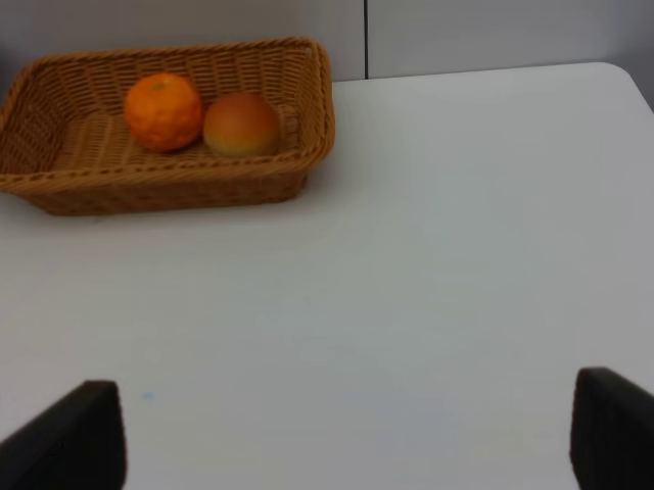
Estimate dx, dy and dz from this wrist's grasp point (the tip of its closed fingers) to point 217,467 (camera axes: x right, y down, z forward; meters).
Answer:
(-0.073, 0.107, 0.272)

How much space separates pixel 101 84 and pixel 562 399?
0.512 meters

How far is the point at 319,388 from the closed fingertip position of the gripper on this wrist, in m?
0.312

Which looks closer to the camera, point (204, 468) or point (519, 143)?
point (204, 468)

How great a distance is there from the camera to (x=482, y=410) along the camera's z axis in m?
0.404

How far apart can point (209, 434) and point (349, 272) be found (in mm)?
166

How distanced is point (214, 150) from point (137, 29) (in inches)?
6.87

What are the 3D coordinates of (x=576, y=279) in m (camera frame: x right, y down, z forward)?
(0.192, 0.023, 0.473)

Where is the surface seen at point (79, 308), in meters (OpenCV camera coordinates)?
(-0.194, 0.047, 0.489)

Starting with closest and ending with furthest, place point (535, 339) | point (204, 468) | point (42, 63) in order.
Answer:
1. point (204, 468)
2. point (535, 339)
3. point (42, 63)

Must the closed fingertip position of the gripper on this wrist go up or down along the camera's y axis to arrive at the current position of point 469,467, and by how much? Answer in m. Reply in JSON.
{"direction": "down", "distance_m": 0.103}

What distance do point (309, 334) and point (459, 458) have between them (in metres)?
0.136

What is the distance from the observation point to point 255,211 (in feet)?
1.809

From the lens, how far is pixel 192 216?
55.2 centimetres

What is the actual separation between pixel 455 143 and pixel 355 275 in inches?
7.52

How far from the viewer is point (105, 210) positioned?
549 mm

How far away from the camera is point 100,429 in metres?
0.109

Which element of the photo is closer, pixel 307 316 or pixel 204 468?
pixel 204 468

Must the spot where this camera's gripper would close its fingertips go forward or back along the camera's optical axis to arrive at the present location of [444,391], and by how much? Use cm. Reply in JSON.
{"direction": "forward", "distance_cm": 29.6}

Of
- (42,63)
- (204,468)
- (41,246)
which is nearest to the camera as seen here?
(204,468)

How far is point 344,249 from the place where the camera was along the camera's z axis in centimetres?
51.2

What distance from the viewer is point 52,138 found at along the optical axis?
23.91 inches

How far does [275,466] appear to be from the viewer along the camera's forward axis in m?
0.389

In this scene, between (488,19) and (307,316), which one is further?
(488,19)

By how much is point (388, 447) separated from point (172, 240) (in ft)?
0.854

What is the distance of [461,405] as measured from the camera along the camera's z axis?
408 millimetres

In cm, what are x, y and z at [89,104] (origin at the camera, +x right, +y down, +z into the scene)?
(-24.2, -14.8, 63.6)
